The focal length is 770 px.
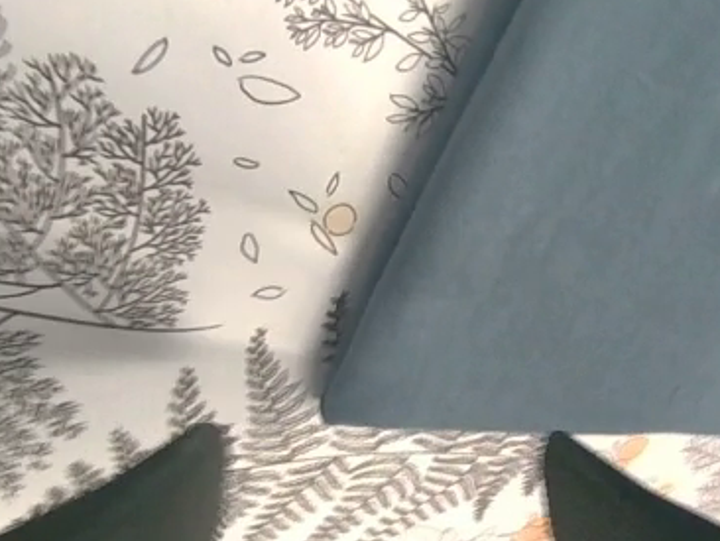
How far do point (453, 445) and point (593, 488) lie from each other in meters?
0.113

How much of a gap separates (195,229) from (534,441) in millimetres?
134

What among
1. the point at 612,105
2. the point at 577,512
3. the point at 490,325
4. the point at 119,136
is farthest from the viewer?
the point at 490,325

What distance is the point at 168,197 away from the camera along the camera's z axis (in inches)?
5.66

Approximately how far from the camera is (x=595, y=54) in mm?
150

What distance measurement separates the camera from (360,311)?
177 mm

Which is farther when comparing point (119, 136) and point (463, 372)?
point (463, 372)

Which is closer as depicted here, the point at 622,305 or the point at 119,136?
the point at 119,136

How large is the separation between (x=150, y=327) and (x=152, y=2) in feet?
0.205

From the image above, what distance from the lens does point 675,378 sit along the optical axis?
8.61 inches

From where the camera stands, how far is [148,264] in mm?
149

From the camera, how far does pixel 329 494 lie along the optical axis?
208 millimetres

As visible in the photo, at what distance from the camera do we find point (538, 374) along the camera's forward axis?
19.4 centimetres

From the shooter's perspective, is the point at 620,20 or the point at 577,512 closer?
the point at 577,512

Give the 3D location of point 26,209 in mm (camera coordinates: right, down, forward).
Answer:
(-57, -10, 135)

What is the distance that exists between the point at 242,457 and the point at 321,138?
83 mm

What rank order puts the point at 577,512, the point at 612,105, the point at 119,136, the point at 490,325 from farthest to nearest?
the point at 490,325 → the point at 612,105 → the point at 119,136 → the point at 577,512

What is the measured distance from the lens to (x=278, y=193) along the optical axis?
0.152 meters

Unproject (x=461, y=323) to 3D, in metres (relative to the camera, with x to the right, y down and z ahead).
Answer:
(0.023, 0.012, 0.175)

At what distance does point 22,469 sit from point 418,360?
3.52 inches

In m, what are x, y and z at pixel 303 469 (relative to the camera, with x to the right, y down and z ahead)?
(-0.015, 0.052, 0.198)

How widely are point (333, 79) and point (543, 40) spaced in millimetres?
40

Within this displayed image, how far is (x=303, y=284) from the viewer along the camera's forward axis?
0.546 ft
